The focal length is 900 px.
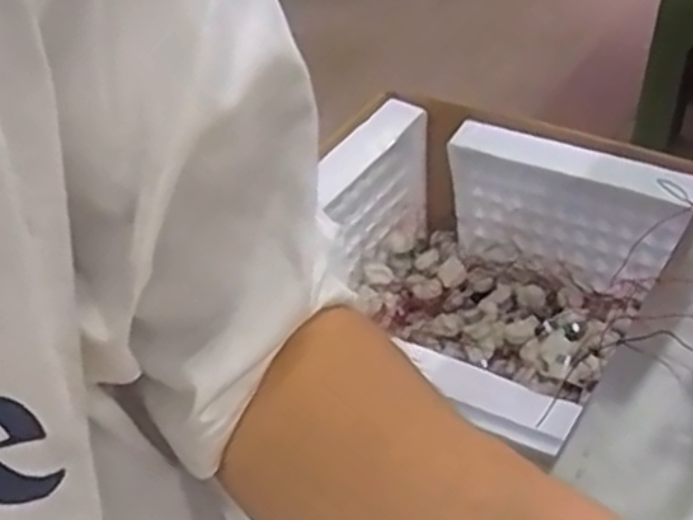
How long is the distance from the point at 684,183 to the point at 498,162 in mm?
195

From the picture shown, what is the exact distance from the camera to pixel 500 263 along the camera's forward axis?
38.89 inches

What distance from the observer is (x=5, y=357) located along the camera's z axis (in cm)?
23.1

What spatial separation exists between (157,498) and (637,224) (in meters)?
0.635

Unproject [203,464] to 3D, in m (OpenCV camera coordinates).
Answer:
(-0.047, 0.071, 0.321)

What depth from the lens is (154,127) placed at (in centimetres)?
24.3

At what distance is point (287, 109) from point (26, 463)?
0.390 ft

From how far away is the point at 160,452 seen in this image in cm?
33.7

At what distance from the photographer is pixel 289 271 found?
29.4 centimetres

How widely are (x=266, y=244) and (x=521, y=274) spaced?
71.0 cm

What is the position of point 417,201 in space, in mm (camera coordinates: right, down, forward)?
(85, -65, 1016)

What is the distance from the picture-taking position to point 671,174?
790 mm

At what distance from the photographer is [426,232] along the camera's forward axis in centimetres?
103.6

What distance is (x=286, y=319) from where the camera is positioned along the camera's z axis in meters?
0.294

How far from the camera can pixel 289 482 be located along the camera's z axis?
0.966ft

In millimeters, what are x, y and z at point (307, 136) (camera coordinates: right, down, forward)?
(-10, -37, 280)
